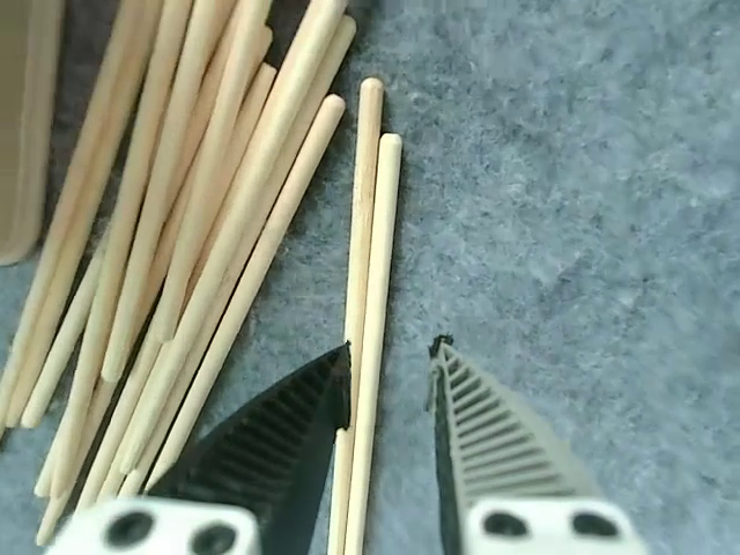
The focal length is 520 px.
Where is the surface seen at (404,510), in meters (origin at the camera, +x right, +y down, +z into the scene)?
(0.011, 0.073, 0.164)

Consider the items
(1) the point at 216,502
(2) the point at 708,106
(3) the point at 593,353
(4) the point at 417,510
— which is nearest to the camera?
(1) the point at 216,502

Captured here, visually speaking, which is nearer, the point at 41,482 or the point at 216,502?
the point at 216,502

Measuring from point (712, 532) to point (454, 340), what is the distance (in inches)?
3.66

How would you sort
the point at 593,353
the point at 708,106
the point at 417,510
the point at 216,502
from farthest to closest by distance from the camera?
the point at 417,510 → the point at 593,353 → the point at 708,106 → the point at 216,502

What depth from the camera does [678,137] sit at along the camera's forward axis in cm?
11.8

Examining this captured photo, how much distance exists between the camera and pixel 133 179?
13.7 cm

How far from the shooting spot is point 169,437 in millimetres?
165

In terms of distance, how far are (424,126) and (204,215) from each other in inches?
2.42

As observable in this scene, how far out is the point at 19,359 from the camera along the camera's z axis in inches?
6.50

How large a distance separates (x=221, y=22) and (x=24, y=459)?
166 millimetres

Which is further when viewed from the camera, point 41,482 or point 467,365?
point 41,482

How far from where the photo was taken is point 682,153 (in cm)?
11.9

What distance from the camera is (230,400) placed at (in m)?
0.163

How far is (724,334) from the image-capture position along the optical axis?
0.130 m

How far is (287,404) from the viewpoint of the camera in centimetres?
10.8

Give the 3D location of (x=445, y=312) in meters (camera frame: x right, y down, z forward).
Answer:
(0.021, 0.010, 0.141)

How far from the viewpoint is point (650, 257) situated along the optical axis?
12.7 centimetres

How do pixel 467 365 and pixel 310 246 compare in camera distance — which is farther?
pixel 310 246

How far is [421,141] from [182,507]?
9.4 centimetres

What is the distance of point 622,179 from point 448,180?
0.133 feet

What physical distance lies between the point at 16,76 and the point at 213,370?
9.2cm

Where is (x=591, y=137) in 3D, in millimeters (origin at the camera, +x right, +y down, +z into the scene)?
(51, -32, 121)
